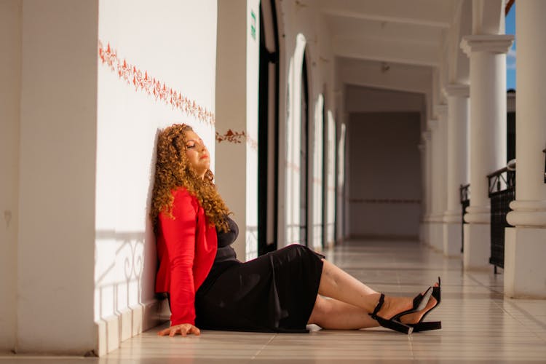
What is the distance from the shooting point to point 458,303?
5621mm

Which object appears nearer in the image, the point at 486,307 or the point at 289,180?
the point at 486,307

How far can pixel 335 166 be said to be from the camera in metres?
22.3

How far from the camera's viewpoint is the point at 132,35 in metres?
3.83

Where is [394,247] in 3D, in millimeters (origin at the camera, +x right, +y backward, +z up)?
(2786, -17906, -1514)

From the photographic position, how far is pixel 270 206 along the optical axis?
409 inches

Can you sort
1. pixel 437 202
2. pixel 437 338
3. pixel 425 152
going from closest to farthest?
1. pixel 437 338
2. pixel 437 202
3. pixel 425 152

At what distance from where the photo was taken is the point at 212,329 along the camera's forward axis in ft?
13.5

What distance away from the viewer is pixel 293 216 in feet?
37.2

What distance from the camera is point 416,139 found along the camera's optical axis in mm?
28531

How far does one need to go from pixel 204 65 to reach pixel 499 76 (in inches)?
205

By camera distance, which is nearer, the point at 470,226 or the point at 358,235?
the point at 470,226

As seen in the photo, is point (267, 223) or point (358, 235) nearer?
point (267, 223)

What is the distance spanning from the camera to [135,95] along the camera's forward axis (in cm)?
382

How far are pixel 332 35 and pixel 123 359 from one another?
1593cm

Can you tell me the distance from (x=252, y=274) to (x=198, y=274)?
29 centimetres

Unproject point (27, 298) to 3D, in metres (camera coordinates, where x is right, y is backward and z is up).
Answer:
(-1.03, -3.26, -0.49)

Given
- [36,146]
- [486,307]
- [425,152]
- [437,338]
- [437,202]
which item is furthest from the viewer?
[425,152]

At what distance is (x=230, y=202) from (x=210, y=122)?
1214 mm

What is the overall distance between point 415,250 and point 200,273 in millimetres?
12805

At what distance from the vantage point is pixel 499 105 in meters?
9.56

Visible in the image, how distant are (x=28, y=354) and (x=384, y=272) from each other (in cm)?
617

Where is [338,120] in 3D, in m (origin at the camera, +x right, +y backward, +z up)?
(1.89, -22.34, 1.76)
